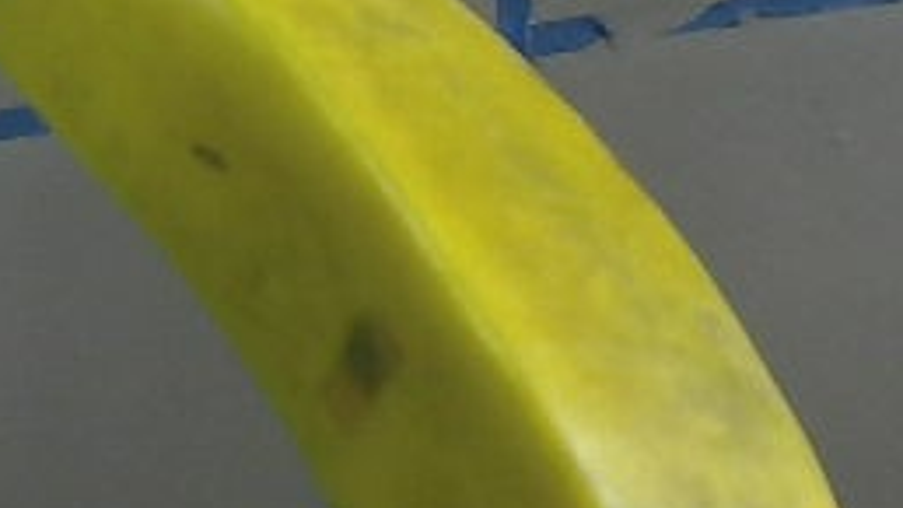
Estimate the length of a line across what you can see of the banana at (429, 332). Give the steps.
Actual size ≈ 3.5 cm
Endpoints: (285, 418), (650, 203)
Apparent size = sqrt((650 - 285)^2 + (418 - 203)^2) = 424 px
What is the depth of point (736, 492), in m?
0.122
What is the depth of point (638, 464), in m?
0.119
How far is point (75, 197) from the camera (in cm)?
44.5
